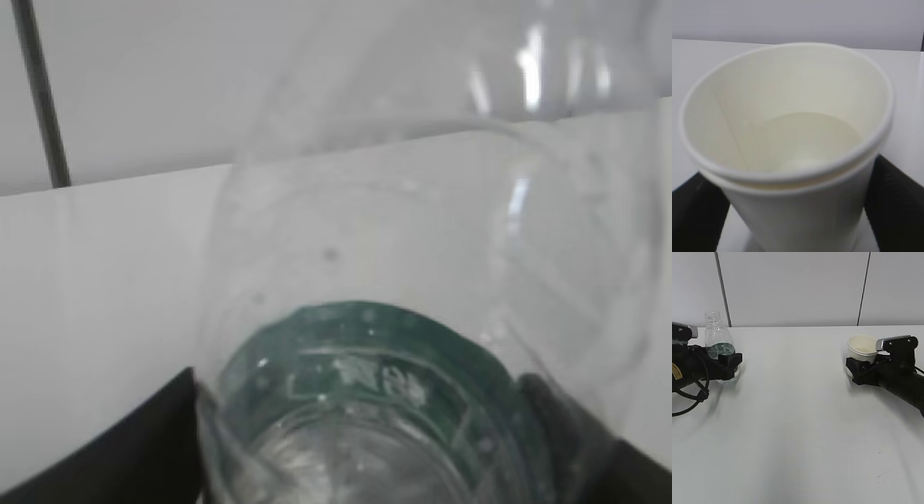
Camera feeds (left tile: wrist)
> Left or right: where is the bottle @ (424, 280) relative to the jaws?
Right.
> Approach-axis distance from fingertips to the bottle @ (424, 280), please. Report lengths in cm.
~13.9 cm.
